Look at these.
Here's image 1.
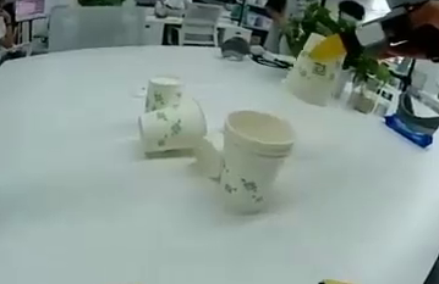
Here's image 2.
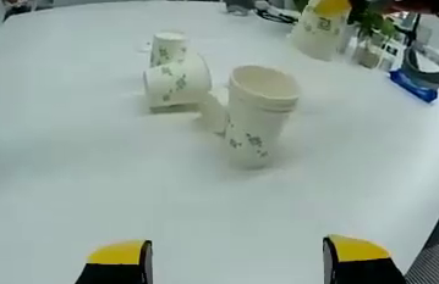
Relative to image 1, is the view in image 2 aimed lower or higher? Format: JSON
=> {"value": "lower"}
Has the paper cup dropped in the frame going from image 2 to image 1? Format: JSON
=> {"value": "yes"}
